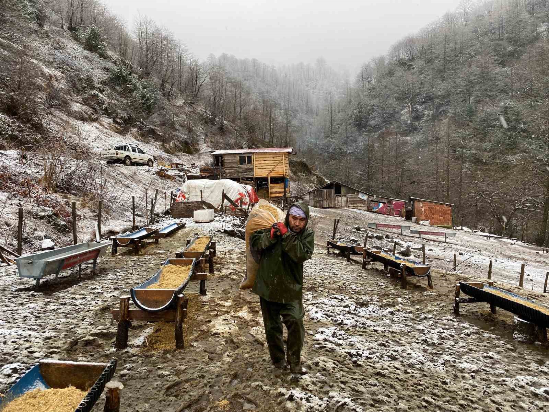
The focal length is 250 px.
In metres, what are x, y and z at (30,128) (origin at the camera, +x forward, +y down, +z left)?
(14.31, -4.34, 13.77)

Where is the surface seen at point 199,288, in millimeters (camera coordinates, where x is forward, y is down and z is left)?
(6031, 1967, 1780)

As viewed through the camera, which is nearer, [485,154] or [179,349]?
[179,349]

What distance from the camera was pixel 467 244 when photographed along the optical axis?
17984mm

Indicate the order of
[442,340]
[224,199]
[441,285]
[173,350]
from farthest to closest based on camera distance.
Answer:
[224,199]
[441,285]
[442,340]
[173,350]

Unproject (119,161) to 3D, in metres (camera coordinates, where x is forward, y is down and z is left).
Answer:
(20.95, -3.64, 12.81)

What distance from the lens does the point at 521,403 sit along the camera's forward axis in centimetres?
291

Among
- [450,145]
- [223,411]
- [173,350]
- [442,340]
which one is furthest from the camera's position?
[450,145]

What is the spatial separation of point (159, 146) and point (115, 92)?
8145 mm

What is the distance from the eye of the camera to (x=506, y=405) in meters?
2.87

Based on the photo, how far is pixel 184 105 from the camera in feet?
132

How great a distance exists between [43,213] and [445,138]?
52.3 meters

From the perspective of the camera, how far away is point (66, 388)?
2.14m

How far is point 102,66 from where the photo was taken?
31203mm

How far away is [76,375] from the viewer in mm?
2203

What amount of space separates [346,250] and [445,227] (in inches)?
893

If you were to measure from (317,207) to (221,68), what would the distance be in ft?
127

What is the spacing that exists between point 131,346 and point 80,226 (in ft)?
31.3

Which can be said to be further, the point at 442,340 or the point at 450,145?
the point at 450,145

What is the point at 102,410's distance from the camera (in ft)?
8.18

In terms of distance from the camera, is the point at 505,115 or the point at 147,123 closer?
the point at 147,123

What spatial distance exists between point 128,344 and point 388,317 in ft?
15.4

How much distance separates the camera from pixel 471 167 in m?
38.3
